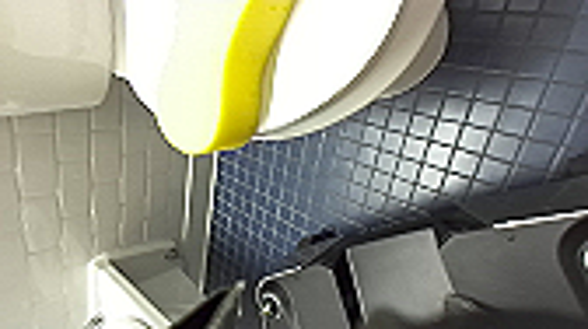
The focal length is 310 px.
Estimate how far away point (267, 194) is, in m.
1.021
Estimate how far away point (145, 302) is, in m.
0.787
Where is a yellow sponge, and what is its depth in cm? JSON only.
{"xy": [215, 92], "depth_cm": 30.9}
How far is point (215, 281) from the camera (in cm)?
127.7
